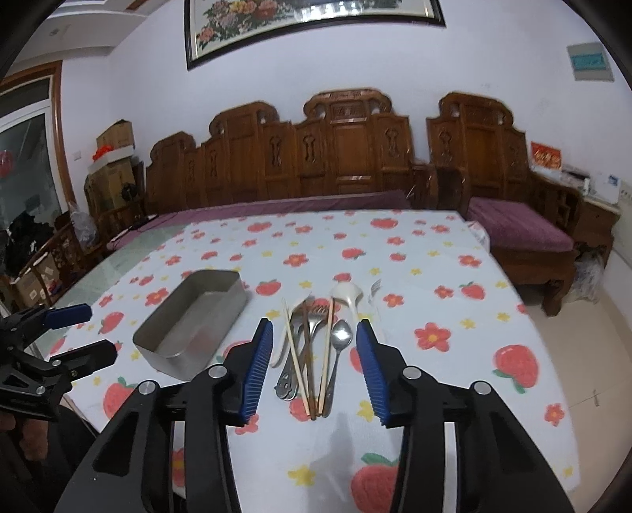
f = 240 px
Could you figure out which of the surface at (263, 283) and the wooden armchair at (514, 197) is farther away?
the wooden armchair at (514, 197)
Does the empty metal tin at (194, 320) sit beyond the 600 millimeters mark from the camera?
no
Give the depth of the surface at (358, 96) relative to the camera. (Unit: millimetres)
about 1143 millimeters
Camera distance of the carved wooden sofa at (316, 158)? (Unit: millimetres)
about 1339 millimeters
